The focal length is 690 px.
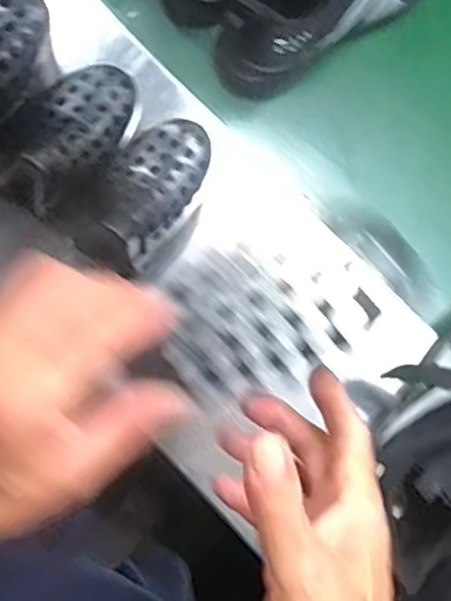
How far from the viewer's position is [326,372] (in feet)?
1.253

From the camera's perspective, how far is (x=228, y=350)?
0.332 m

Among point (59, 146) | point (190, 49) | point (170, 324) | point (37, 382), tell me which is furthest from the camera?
point (190, 49)

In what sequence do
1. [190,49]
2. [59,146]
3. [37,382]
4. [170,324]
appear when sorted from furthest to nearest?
[190,49] → [59,146] → [170,324] → [37,382]

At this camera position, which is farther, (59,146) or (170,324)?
(59,146)

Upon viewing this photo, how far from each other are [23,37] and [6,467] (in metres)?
0.341

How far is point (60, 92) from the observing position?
52.8 centimetres

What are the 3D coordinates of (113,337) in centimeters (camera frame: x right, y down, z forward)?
(-5.0, 1.6, 31.3)

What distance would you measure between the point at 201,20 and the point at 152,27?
2.59 inches

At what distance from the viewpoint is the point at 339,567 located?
11.92 inches

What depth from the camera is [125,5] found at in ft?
2.186

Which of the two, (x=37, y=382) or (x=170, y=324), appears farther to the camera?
(x=170, y=324)

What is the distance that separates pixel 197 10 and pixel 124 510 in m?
0.451

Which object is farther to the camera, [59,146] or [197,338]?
[59,146]

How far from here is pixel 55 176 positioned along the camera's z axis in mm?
512

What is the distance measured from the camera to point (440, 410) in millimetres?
522

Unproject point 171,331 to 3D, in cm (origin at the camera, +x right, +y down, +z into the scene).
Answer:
(-2.6, 1.4, 33.3)

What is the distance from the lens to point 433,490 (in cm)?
49.1

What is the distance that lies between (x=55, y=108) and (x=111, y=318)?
10.63 inches

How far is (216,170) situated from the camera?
649 millimetres

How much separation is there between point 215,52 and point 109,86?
0.142m

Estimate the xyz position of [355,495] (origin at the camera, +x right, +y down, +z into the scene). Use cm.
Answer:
(6.0, 8.9, 33.0)

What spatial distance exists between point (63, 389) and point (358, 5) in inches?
17.83
